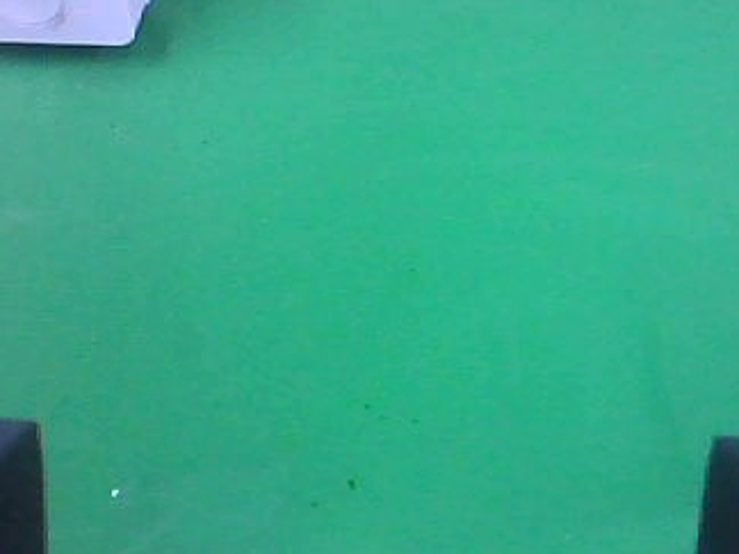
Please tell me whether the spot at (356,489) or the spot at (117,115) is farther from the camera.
the spot at (117,115)

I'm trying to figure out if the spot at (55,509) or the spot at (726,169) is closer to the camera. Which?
the spot at (55,509)

